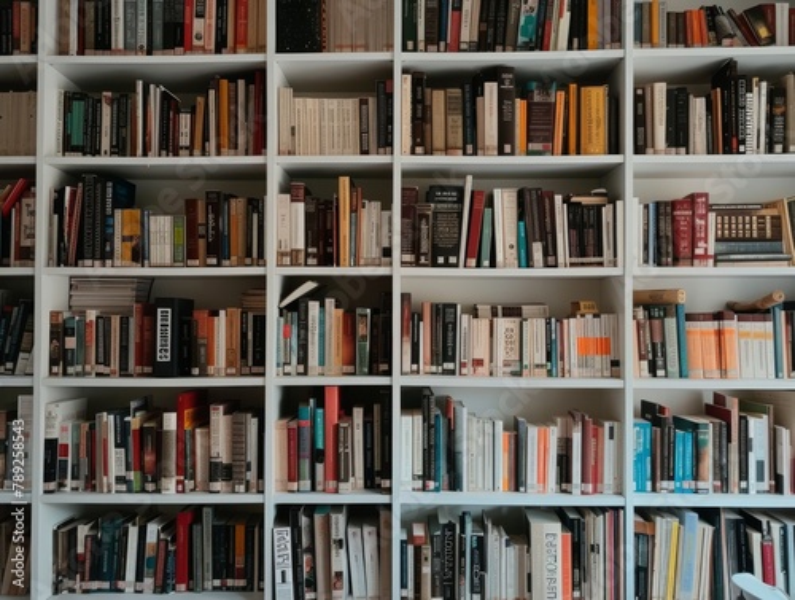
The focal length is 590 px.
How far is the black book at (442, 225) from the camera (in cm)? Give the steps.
Edges: (444, 184), (444, 266)
Actual size ≈ 29.6 cm
Size in pixels = 266 - 184 = 82 px
Depth = focal length · actual size / size in pixels = 590 · 29.6 / 82 = 213.0 cm
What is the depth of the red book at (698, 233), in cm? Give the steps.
Edges: (697, 192), (703, 266)
Actual size ≈ 26.1 cm
Size in pixels = √((703 - 697)² + (266 - 192)²) = 74 px
Depth = focal length · actual size / size in pixels = 590 · 26.1 / 74 = 208.1 cm
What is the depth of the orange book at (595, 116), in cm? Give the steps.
Edges: (594, 86), (593, 155)
Actual size ≈ 24.8 cm
Size in pixels = √((594 - 593)² + (155 - 86)²) = 69 px
Depth = focal length · actual size / size in pixels = 590 · 24.8 / 69 = 212.1 cm
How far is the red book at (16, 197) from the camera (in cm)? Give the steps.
Edges: (27, 178), (1, 213)
Actual size ≈ 15.9 cm
Size in pixels = √((27 - 1)² + (213 - 178)²) = 44 px
Depth = focal length · actual size / size in pixels = 590 · 15.9 / 44 = 213.2 cm
